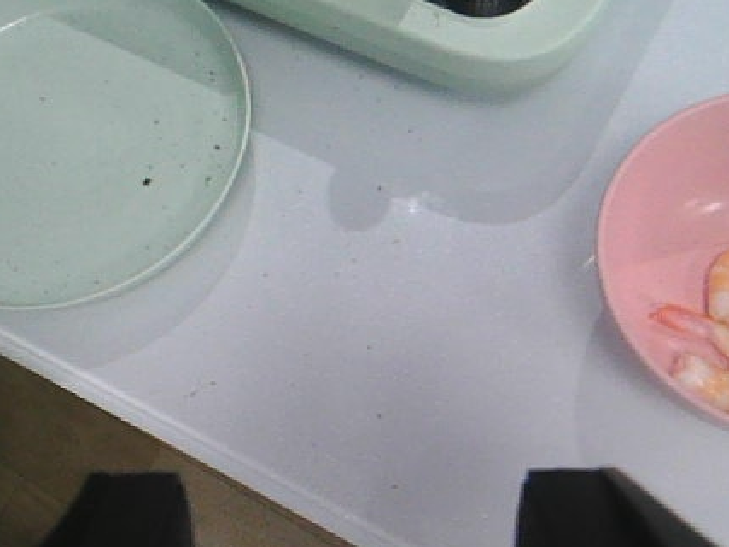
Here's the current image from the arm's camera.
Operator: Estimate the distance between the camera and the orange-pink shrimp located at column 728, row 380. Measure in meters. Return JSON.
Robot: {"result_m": 0.321}
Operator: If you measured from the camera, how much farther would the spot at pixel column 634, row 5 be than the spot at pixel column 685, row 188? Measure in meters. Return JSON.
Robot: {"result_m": 0.073}
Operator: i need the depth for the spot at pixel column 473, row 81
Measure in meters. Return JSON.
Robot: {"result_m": 0.357}
